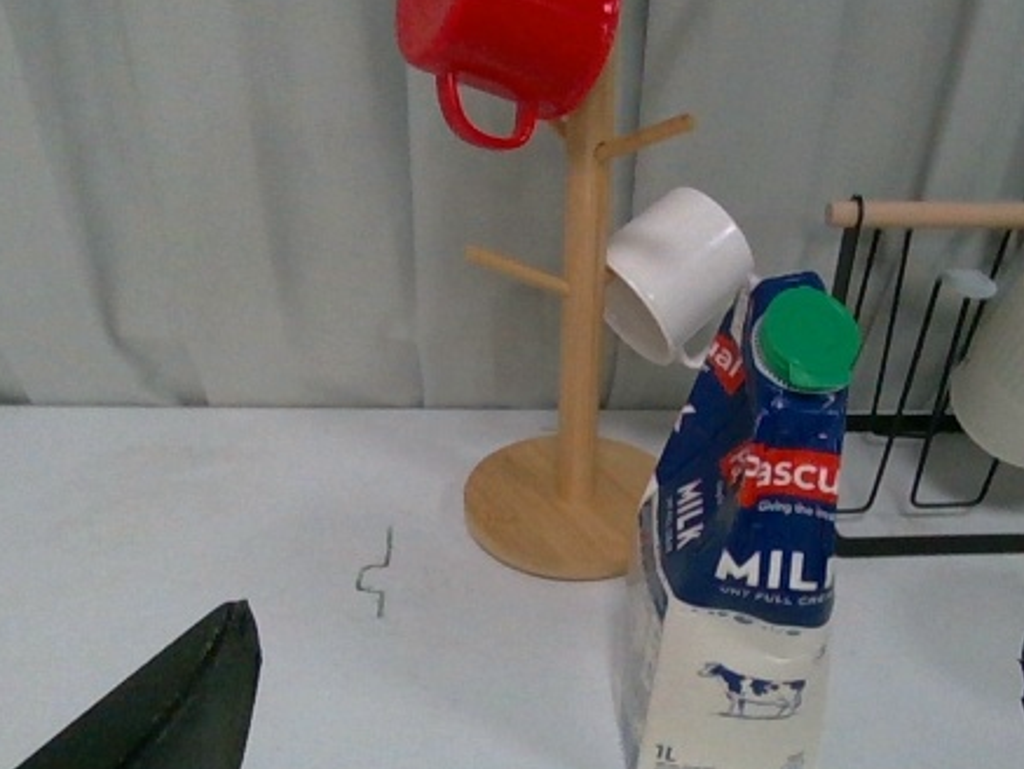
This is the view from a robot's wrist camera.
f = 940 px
In terms of depth, which comes first from the camera: the cap at (807, 336) or the red mug at (509, 8)?
1: the cap
2: the red mug

1: the cap

Check whether the width of the cap at (807, 336) is under 5.2 centimeters.
1: No
2: Yes

2: Yes

